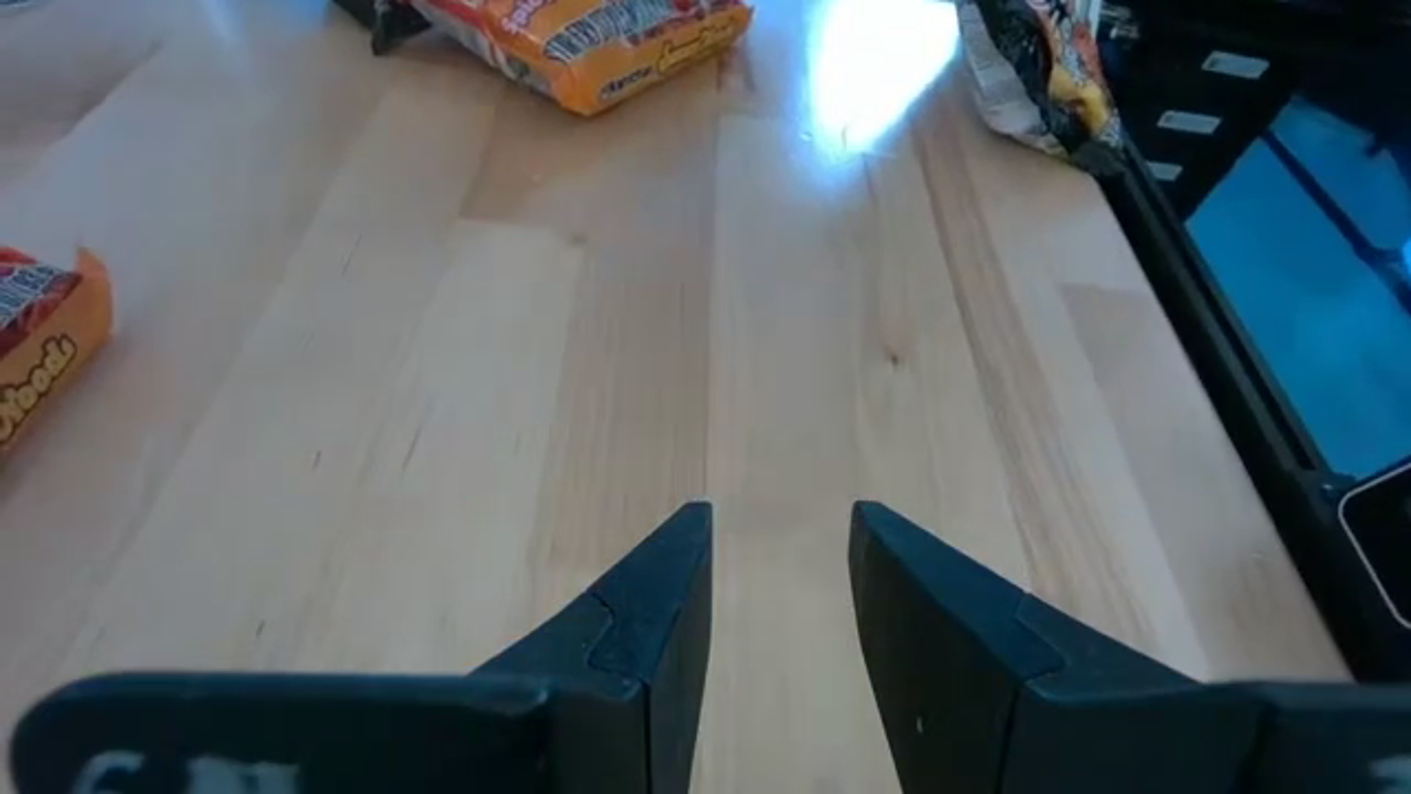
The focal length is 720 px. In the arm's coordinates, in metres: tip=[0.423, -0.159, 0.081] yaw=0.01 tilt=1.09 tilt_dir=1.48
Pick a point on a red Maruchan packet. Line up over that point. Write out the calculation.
Red Maruchan packet: at (56, 301)
Going straight down, the gripper lands at: (690, 712)
Error right in the image ≈ -0.172 m
Error up in the image ≈ 0.082 m
Image right, in the arm's axes = (cos(yaw), sin(yaw)) = (cos(0.01), sin(0.01)) = (1.000, 0.010)
Image up, in the arm's axes = (-sin(yaw), cos(yaw)) = (-0.010, 1.000)
Move = error right × image right + error up × image up = -0.172 × (1.000, 0.010) + 0.082 × (-0.010, 1.000) = (-0.173, 0.080) m
New position = tip + move = (0.423, -0.159) + (-0.173, 0.080) = (0.250, -0.079) m
Distance to move = √((-0.173)² + 0.080²) = 0.191 m
Lined up to begin with (within 0.02 m)? 0.191 ≥ 0.02, so no
